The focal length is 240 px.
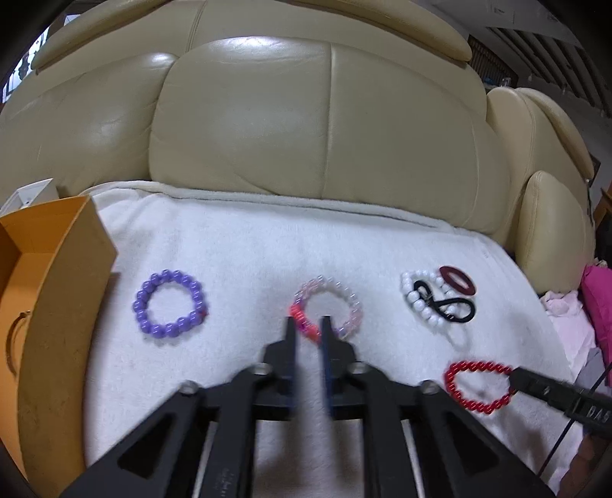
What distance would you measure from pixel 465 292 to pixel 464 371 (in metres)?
0.088

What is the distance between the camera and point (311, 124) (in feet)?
0.777

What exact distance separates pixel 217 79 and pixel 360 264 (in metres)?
0.293

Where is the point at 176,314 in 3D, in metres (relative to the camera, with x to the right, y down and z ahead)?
(-0.088, 0.035, 0.141)

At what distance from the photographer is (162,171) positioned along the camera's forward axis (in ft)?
0.826

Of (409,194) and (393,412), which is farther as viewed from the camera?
(409,194)

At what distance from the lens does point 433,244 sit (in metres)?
0.269

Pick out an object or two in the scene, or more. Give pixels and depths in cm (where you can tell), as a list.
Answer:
- open orange box [50, 291]
- purple bead bracelet [168, 303]
- white towel [237, 253]: 19.4 cm

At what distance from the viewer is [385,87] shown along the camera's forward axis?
24.4cm

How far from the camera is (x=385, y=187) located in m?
0.278

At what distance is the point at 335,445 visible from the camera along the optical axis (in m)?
0.102

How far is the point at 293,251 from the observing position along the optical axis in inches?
8.20

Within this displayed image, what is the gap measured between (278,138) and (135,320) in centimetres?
23.0

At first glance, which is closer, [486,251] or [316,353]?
[316,353]

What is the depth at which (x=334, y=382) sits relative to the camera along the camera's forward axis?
74 millimetres

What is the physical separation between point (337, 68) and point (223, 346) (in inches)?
13.22

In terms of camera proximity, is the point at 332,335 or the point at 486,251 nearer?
the point at 332,335

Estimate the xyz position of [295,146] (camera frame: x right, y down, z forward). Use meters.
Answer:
(-0.011, -0.132, 0.243)
